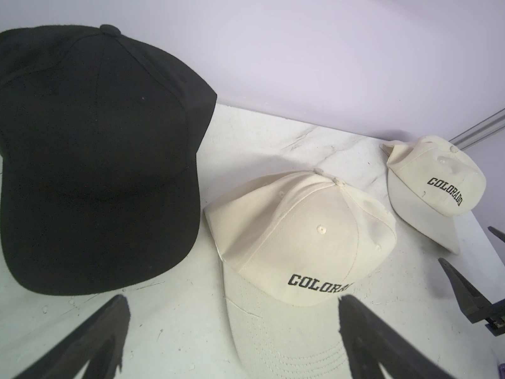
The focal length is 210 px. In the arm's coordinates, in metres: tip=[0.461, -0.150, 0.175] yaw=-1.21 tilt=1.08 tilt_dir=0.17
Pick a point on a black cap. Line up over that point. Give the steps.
Black cap: pixel (98, 111)
Where the gripper would land: (184, 323)
Gap right in the image ~ -0.099 m
Gap up in the image ~ 0.125 m
Image right, in the arm's axes = (cos(yaw), sin(yaw)) = (cos(-1.21), sin(-1.21)) = (0.353, -0.936)
Image up, in the arm's axes = (-sin(yaw), cos(yaw)) = (0.936, 0.353)
Move = gap right * image right + gap up * image up = -0.099 * (0.353, -0.936) + 0.125 * (0.936, 0.353) = (0.082, 0.137) m
New position = tip + move = (0.461, -0.150) + (0.082, 0.137) = (0.543, -0.013) m
Distance to move = sqrt(0.082**2 + 0.137**2) = 0.160 m
Lined up to begin with (within 0.02 m)? 0.160 >= 0.02, so no
